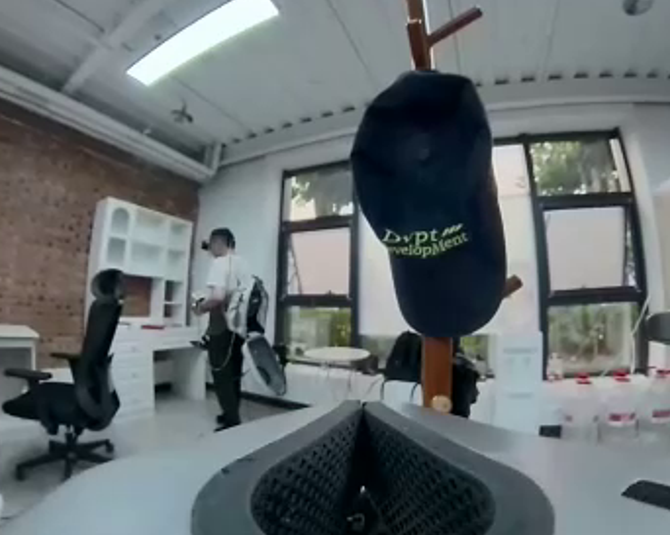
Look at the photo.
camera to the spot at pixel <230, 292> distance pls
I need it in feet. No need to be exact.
7
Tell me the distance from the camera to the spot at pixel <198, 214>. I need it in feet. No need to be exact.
12
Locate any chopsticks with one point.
No chopsticks visible.
